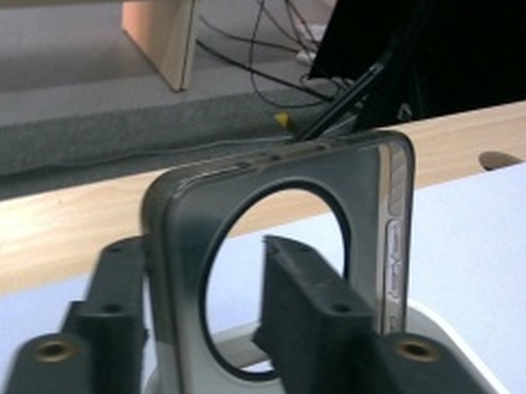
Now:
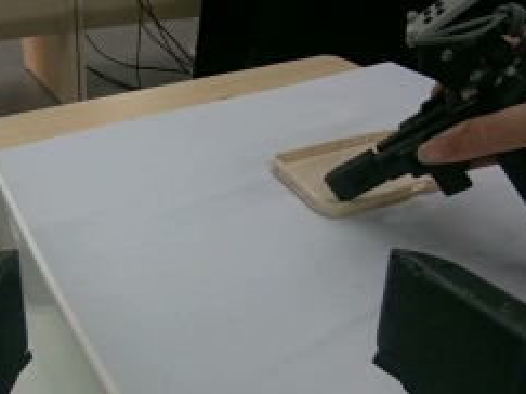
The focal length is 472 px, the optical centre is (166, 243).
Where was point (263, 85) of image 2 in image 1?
[525, 135]
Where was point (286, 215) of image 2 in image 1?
out of view
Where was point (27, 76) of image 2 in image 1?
[123, 39]
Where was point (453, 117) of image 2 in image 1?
out of view
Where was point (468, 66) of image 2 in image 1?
out of view
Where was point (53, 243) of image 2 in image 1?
out of view
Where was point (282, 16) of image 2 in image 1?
[442, 5]
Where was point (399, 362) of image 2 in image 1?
on the gripper
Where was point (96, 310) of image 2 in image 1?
out of view
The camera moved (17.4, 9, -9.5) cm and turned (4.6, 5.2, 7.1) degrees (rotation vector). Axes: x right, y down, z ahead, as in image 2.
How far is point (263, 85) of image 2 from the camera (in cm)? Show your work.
Match in image 1: (525, 135)
Lens distortion: small
Without the rotation = (525, 135) rotated by (-4.6, -5.2, -7.1) degrees = (444, 142)
Disparity in x = 444 - 263 = 181 px
Pixels from centre = 444 - 166 = 278 px
Depth = (focal length · move right - pixels from centre · move ahead) / disparity = (472 · 17.4 - 278 · (-9.5)) / 181 = (8212.8 - (-2641)) / 181 = 10853.8 / 181 = 60.0 cm
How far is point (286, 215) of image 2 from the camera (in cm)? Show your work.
Match in image 1: out of view, so can't triangulate
Depth ≈ 35.9 cm
